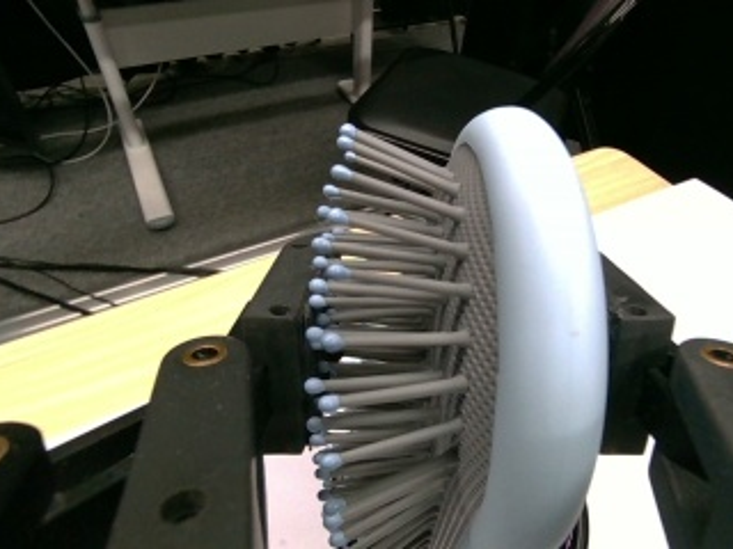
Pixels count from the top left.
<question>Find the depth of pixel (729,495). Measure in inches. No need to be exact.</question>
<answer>2 in.</answer>
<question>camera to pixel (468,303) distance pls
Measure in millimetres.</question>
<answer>83 mm, roughly.</answer>
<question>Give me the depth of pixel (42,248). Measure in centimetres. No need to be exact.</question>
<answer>I'd estimate 126 cm.</answer>
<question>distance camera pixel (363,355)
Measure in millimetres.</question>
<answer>90 mm or so.</answer>
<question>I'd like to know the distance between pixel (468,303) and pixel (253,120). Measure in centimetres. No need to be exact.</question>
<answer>Approximately 172 cm.</answer>
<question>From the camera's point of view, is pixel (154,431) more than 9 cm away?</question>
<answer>no</answer>
